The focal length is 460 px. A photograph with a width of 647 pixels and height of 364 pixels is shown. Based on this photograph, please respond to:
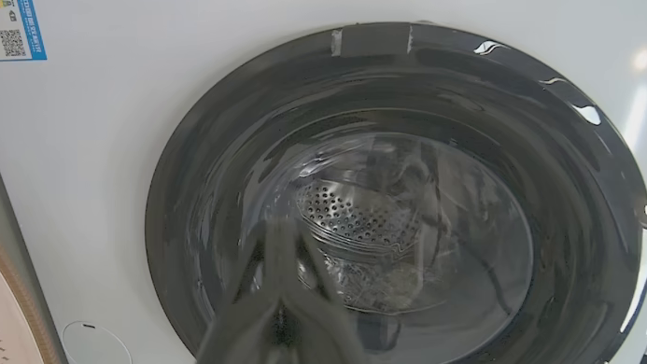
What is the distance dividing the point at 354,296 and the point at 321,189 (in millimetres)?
138

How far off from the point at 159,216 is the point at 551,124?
0.368 meters

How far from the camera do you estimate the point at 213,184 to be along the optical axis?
447mm

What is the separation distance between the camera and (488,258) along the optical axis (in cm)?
46.2

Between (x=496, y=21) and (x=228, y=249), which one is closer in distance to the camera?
(x=496, y=21)

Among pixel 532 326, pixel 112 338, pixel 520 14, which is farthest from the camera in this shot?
pixel 112 338

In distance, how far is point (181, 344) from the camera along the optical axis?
57.2 cm

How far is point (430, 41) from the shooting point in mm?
369

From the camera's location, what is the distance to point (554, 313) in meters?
0.443

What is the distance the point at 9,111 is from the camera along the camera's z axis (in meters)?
0.465

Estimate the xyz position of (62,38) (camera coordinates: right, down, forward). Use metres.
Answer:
(-0.256, -0.141, 0.426)

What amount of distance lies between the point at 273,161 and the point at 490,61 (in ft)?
0.694

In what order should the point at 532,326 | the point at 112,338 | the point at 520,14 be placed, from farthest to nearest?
the point at 112,338 → the point at 532,326 → the point at 520,14

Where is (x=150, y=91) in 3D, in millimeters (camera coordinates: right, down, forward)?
(-170, -90, 436)

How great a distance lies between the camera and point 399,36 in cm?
37.0

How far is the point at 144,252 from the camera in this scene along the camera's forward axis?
0.517 meters

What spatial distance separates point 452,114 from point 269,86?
158 mm

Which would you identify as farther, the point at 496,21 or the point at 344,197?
the point at 344,197

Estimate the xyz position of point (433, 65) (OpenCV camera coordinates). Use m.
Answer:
(0.087, -0.093, 0.373)

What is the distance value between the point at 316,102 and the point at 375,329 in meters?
0.283

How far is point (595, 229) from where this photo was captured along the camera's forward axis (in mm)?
403

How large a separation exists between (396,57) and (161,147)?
248 mm
